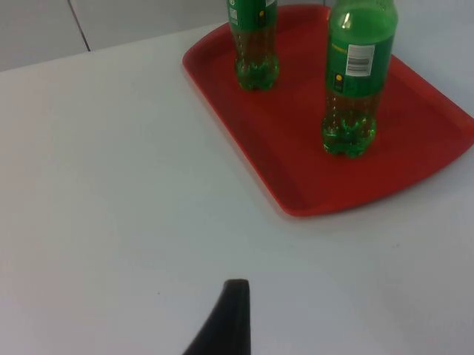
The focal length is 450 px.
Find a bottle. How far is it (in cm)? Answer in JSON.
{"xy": [363, 25], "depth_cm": 40.5}
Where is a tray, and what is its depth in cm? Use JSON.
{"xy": [424, 132], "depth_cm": 54.9}
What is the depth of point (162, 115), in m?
0.617
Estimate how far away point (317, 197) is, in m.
0.500
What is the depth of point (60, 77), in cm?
69.4
